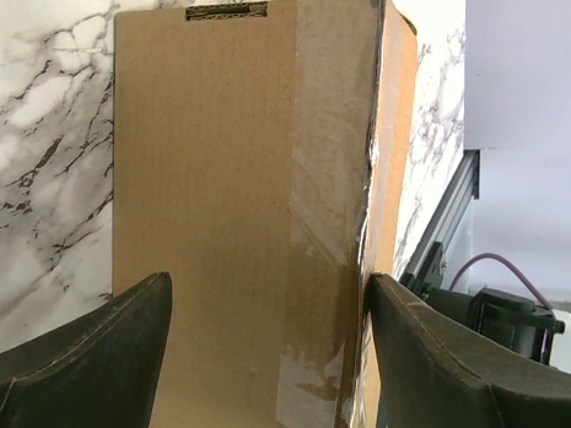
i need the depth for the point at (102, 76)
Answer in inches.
Approx. 7in
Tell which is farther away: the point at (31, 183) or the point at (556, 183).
The point at (556, 183)
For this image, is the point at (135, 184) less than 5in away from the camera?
No
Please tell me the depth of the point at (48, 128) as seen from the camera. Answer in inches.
Approx. 6in
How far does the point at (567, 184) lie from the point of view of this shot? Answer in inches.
Approx. 29in
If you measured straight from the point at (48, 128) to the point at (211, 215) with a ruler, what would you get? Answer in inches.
Approx. 2in
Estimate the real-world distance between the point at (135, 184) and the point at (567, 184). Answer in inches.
Approx. 29in
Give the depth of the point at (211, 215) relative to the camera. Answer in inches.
Approx. 6in
